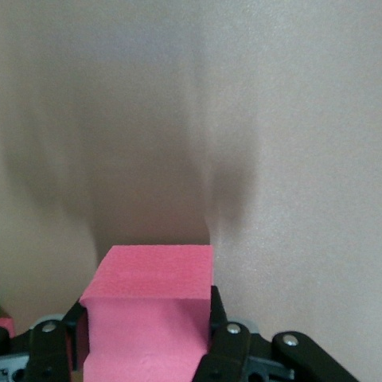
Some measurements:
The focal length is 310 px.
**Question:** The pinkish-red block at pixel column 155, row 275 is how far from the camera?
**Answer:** Close to 145 millimetres.

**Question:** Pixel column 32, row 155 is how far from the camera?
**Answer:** Close to 178 millimetres.

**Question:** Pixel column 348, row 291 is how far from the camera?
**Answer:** Close to 188 millimetres.

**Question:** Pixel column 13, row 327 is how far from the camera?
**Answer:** Close to 207 millimetres.

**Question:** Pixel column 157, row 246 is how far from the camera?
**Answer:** Close to 180 millimetres.

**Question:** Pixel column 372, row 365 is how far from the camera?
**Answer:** Close to 199 millimetres.

